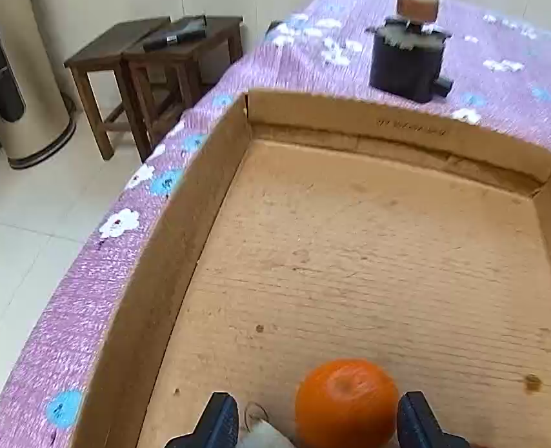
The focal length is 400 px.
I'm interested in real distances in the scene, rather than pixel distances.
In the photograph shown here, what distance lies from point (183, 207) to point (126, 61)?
122.2 cm

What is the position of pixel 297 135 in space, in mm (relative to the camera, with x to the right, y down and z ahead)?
(13, -56, 248)

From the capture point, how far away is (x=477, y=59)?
15.26 inches

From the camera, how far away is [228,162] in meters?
0.223

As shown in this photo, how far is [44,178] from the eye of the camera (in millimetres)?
1528

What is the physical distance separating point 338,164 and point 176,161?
10.3 centimetres

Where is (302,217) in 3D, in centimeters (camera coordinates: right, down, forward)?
(1.4, -0.3, 20.9)

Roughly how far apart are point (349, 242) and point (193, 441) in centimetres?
13.2

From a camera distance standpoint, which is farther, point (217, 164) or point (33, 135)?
point (33, 135)

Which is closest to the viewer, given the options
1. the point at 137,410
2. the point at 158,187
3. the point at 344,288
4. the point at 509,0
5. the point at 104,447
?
the point at 104,447

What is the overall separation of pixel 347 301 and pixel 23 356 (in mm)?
167

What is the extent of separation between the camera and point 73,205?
54.69 inches

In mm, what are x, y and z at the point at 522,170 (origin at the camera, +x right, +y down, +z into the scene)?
(154, -40, 216)

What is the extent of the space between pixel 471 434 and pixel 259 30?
1.454 metres

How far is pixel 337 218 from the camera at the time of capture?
0.686ft

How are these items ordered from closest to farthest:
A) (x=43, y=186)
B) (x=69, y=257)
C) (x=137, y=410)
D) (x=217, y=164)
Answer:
(x=137, y=410) < (x=217, y=164) < (x=69, y=257) < (x=43, y=186)

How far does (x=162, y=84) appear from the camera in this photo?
1.551m

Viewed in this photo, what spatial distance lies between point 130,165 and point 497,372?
1.545 metres

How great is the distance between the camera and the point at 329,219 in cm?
20.8

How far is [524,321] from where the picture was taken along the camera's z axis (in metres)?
0.167

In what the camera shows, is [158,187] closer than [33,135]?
Yes

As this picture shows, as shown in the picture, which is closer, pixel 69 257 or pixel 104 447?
pixel 104 447

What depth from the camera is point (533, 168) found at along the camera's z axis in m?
0.213
